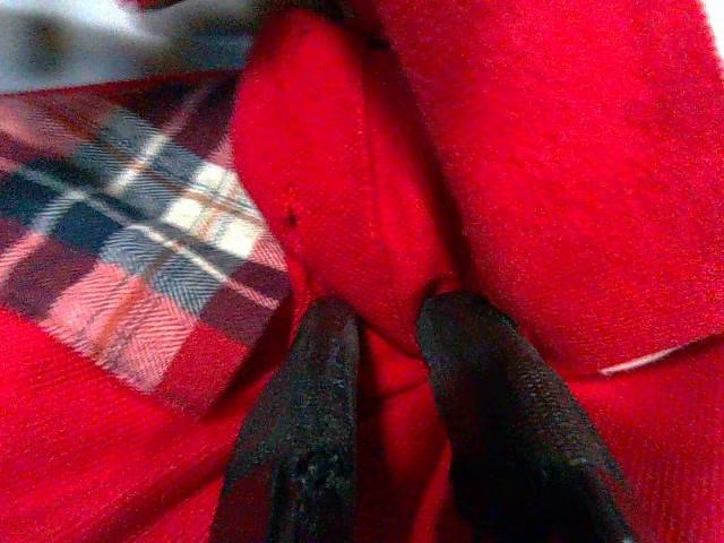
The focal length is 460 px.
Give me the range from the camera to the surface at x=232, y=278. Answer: Approximately 9.4 centimeters.
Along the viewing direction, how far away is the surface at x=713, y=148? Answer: Looks like 7.2 centimeters.
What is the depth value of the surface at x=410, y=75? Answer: It's 7.1 centimeters away.
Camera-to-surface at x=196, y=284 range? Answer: That's 9.0 centimeters.
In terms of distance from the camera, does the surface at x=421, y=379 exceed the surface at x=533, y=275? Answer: Yes.
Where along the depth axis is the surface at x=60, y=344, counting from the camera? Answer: 8.1 centimeters.
